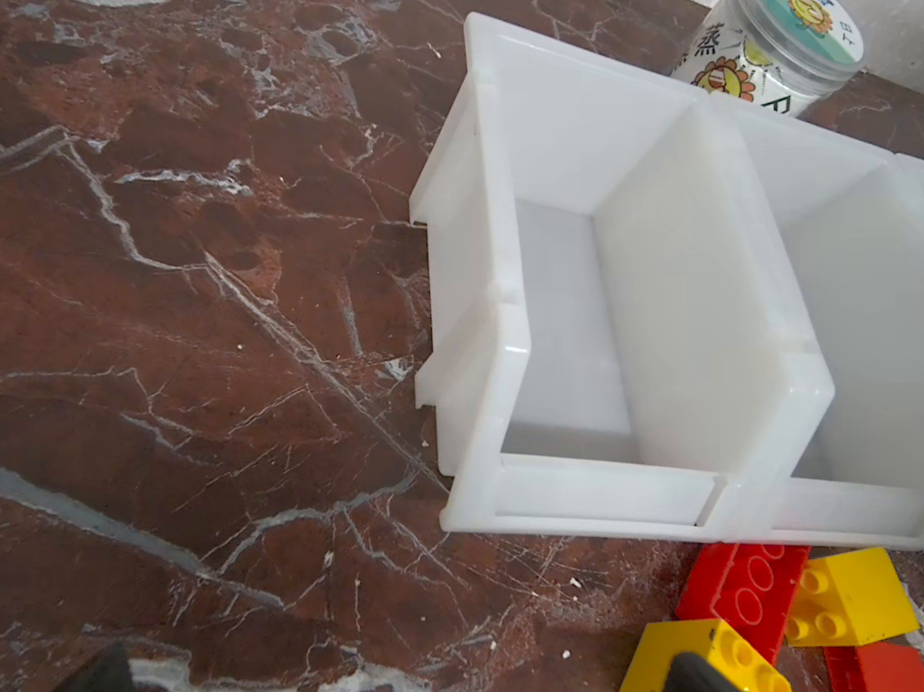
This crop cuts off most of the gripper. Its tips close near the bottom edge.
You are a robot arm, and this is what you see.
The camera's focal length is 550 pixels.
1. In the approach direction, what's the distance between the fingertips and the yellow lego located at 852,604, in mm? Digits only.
97
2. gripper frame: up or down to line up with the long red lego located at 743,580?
down
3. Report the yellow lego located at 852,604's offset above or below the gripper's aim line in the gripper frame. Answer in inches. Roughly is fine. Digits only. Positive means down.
4
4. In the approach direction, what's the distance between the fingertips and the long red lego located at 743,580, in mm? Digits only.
101
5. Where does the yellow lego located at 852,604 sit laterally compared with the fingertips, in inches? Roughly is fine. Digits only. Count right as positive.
7
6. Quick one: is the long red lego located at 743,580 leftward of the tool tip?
Nope.
